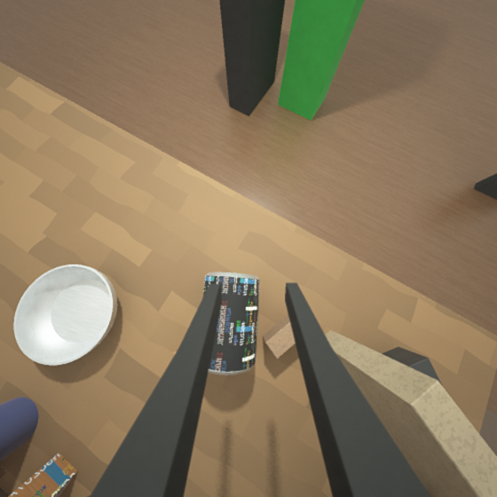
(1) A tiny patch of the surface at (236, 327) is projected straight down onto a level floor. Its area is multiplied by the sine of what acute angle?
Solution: 72 degrees
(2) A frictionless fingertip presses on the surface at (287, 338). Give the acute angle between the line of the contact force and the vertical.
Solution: 0 degrees
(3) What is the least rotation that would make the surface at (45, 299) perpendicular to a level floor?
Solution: 42 degrees
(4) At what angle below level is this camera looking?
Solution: 77 degrees
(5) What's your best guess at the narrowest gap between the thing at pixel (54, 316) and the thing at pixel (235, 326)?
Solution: 12 centimetres
